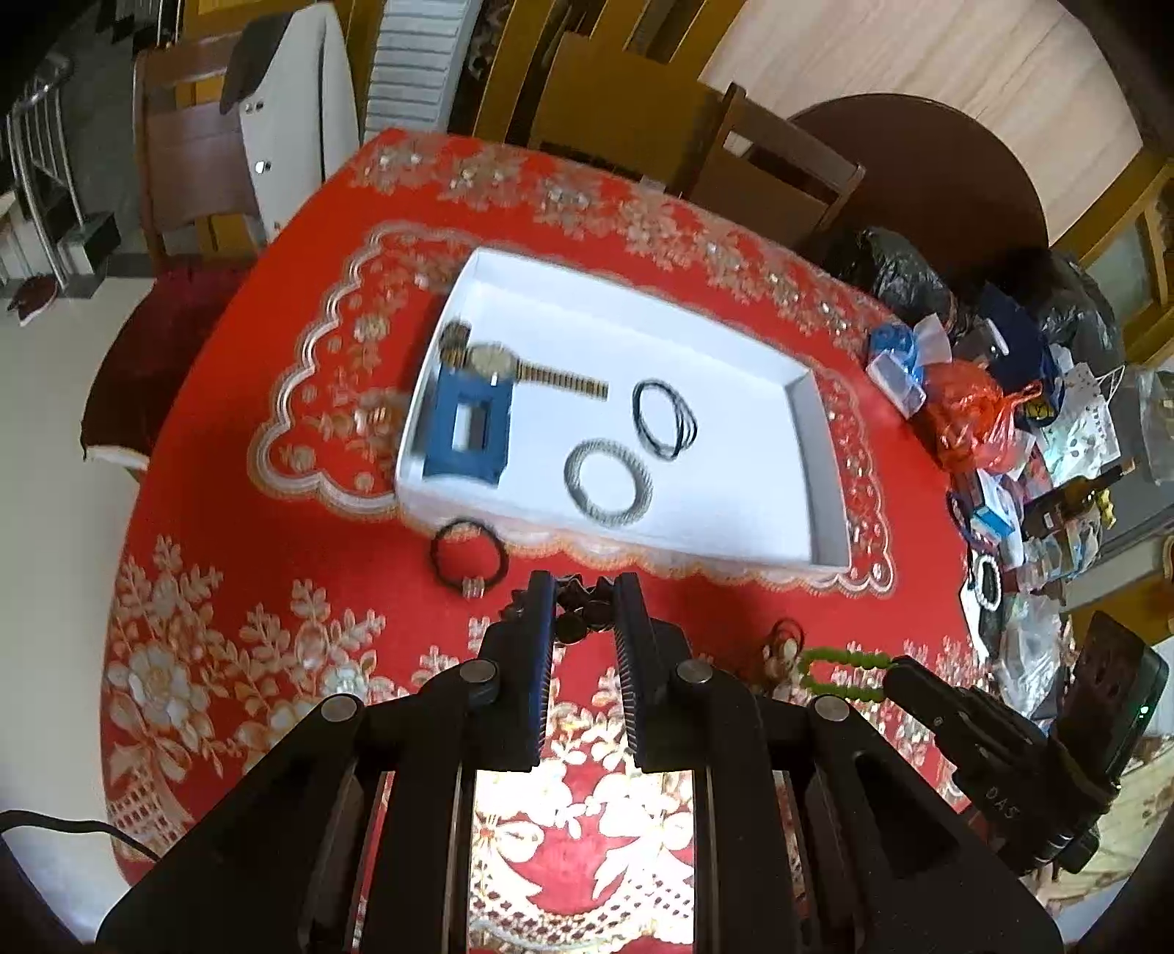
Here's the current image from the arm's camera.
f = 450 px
will need to grip the blue holder at pixel <458, 389>, how wide is it
1. 2.1 cm 2. 3.1 cm 3. 4.6 cm
3

closest to cam between the blue holder at pixel <458, 389> and the white tray at pixel <756, 494>?
1. the blue holder 2. the white tray
1

how far is the blue holder at pixel <458, 389> from the white tray at pixel <756, 494> in real life
1. 24.2 cm 2. 15.4 cm 3. 9.7 cm
1

